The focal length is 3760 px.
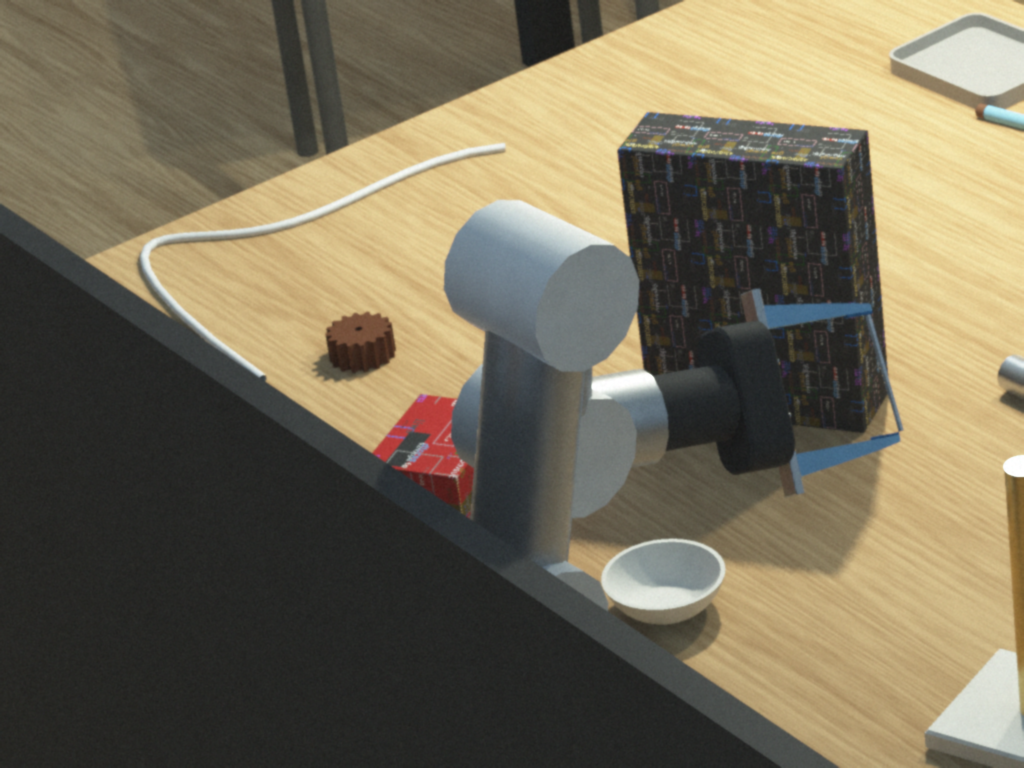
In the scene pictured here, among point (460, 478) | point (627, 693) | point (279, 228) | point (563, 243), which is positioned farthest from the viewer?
point (279, 228)

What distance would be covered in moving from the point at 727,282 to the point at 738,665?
0.323 m

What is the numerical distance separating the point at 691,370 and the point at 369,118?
8.323 ft

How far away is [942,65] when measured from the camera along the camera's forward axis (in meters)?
3.136

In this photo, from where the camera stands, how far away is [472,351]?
283.3 centimetres

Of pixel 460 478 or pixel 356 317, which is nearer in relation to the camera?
pixel 460 478

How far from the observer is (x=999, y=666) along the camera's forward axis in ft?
7.820

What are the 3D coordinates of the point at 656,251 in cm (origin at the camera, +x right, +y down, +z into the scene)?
(10.2, -9.4, 265.4)

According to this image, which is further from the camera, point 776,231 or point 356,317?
point 356,317

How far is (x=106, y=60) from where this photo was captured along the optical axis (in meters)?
5.051

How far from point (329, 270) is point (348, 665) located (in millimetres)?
802

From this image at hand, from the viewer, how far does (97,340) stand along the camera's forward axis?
2.334 m

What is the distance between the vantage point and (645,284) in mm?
2673

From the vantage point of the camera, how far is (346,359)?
2827mm

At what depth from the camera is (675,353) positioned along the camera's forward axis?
8.842 ft

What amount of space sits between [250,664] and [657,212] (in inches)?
19.57

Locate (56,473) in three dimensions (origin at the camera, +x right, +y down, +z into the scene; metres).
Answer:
(-0.301, 0.059, 2.486)
